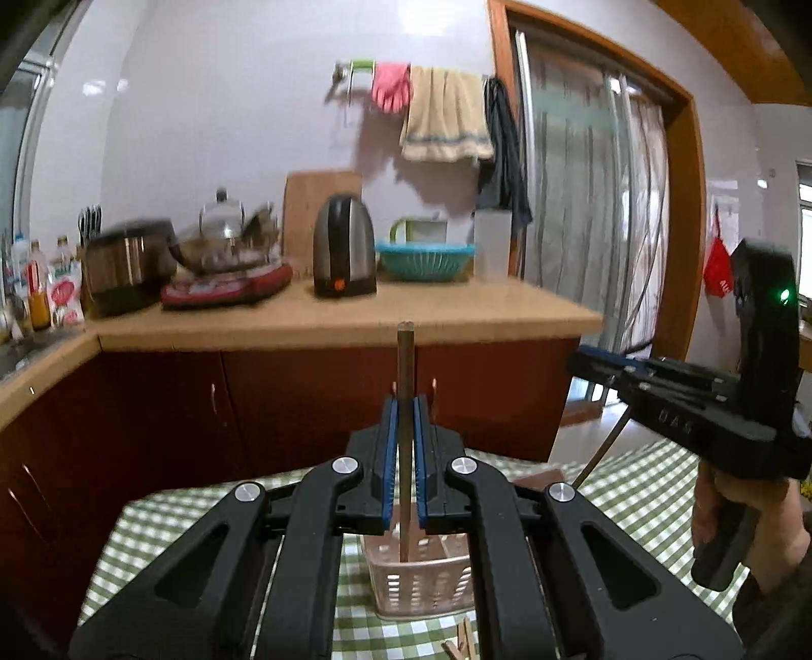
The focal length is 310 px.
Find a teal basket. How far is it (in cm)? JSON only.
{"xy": [425, 258], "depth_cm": 79.5}
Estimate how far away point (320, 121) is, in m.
0.88
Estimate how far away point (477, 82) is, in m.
0.82
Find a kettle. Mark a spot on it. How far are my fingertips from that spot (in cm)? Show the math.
Where the fingertips would meet: at (404, 409), depth ≈ 13.1 cm
Kettle: at (344, 246), depth ≈ 63.2 cm
Ahead = object depth − fingertip depth = 63.2 − 13.1 = 50.1 cm
Right of the fingertips ≈ -12.7 cm
Down from the fingertips ≈ -20.4 cm
Total distance = √(ahead² + right² + down²) = √(50.1² + (-12.7)² + (-20.4)²) = 55.6 cm
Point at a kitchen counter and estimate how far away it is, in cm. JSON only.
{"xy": [355, 315], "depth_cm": 56.7}
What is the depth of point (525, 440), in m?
0.68
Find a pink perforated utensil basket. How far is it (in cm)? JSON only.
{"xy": [421, 584], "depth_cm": 18.2}
